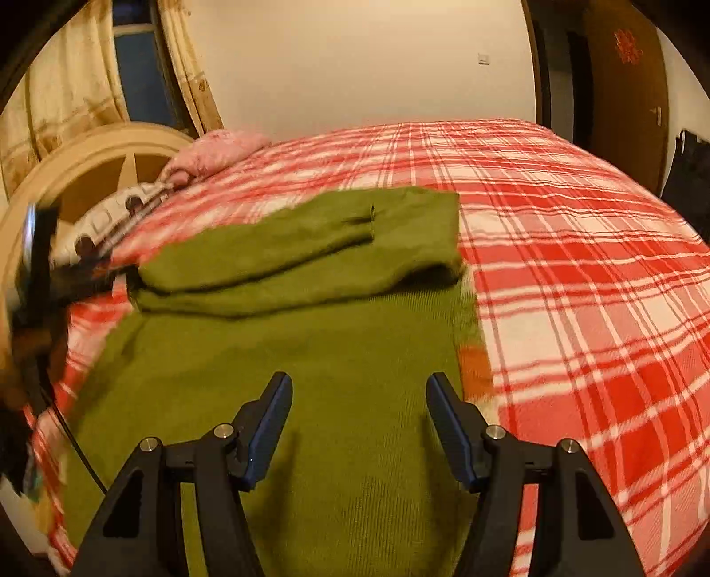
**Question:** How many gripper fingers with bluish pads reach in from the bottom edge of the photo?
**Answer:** There are two gripper fingers reaching in from the bottom edge.

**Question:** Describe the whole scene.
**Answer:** A green knitted garment lies partly folded on a bed with a red and white plaid cover. Pillows rest by a curved headboard on the left, near a curtained window, and a brown door stands open at the back right. Dark gripper fingers reach in from the bottom, and another dark gripper-like device is at the left.

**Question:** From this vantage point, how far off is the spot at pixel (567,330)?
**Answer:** It's 149 mm away.

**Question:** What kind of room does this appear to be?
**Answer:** It appears to be a bedroom.

